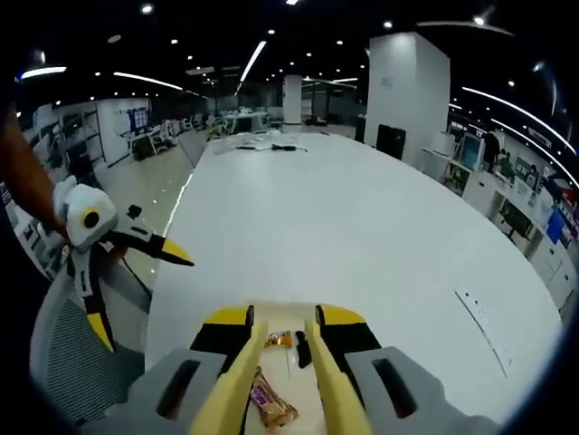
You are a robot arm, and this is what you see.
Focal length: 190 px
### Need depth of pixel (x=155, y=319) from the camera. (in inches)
Roughly 9.2 inches

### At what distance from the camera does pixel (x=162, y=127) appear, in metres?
Roughly 4.292 metres

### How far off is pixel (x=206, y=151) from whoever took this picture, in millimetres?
Roughly 1076 millimetres

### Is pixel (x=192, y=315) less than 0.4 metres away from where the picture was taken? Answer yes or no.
Yes

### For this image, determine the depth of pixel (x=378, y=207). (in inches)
Roughly 21.0 inches

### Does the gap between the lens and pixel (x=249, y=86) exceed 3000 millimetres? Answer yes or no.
Yes

